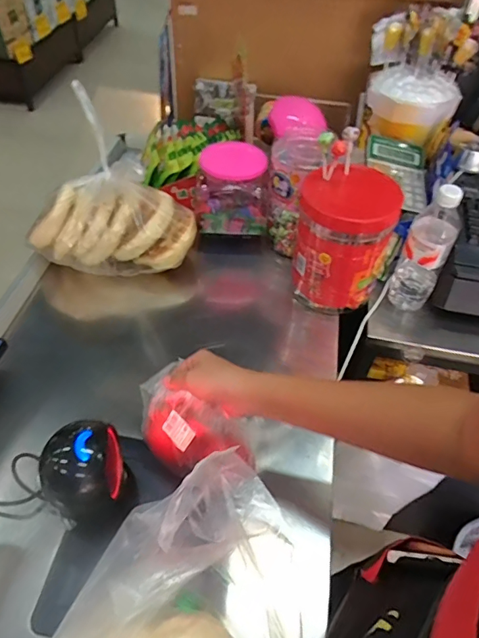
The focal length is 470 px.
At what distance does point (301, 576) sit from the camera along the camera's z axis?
552 millimetres

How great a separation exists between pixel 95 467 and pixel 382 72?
2.816ft

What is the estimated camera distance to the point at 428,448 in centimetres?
42.5

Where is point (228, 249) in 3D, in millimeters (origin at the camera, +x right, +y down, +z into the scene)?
(-21, -137, 918)

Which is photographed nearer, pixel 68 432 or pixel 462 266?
pixel 68 432

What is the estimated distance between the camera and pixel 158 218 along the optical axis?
2.580ft

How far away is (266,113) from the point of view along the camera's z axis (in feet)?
3.033

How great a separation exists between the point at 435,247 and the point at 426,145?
34.3cm

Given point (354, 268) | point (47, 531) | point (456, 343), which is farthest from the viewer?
point (456, 343)

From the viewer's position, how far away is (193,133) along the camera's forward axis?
958 mm

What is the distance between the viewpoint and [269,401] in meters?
0.479

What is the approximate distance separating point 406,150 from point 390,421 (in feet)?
2.038

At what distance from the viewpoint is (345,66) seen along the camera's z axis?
3.406 feet

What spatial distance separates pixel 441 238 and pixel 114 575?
60.4 cm

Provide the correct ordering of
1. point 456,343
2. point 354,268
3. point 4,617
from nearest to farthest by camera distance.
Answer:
point 4,617 < point 354,268 < point 456,343

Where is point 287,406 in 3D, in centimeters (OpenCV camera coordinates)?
(4.9, 8.8, 47.3)

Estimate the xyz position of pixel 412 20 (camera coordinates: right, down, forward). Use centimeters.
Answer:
(29.4, -50.8, 79.2)

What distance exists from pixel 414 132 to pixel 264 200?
0.328 meters

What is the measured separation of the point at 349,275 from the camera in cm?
73.7

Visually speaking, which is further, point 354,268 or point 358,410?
point 354,268

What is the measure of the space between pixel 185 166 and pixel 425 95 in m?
0.459

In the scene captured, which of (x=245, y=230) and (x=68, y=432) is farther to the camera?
(x=245, y=230)

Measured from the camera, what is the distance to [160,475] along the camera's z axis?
1.983 ft
